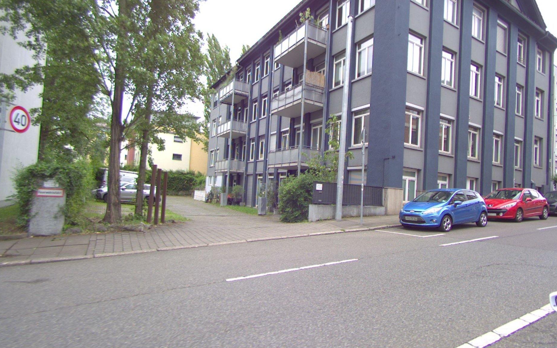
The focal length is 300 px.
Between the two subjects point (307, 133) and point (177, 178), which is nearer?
point (307, 133)

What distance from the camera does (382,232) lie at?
9314mm

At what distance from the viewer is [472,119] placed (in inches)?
746

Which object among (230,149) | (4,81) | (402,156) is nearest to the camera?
(4,81)

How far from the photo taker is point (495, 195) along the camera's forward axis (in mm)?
13829

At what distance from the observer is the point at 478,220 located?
11.5 m

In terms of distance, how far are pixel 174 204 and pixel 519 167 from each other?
1044 inches

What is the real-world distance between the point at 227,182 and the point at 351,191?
16843 millimetres

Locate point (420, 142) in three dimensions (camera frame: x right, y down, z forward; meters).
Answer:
(7.75, -1.65, 16.15)

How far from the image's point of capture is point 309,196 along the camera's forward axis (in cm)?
1547

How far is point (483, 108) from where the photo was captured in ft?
63.8

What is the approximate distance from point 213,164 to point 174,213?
2127 cm

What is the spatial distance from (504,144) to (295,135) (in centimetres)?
1471

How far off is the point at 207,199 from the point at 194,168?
595 inches

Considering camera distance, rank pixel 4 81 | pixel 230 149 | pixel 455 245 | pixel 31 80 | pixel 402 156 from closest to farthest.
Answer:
pixel 455 245 → pixel 31 80 → pixel 4 81 → pixel 402 156 → pixel 230 149

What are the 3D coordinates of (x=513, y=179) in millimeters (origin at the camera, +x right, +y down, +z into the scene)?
(17177, 411, 21741)

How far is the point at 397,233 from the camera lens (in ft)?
30.4

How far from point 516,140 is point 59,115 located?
1123 inches

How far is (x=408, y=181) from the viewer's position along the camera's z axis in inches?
645

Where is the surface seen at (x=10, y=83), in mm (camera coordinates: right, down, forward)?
(-8858, -2879, 9763)

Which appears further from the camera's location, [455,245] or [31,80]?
[31,80]

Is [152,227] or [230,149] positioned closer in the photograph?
[152,227]

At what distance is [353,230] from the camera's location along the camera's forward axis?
9919 millimetres
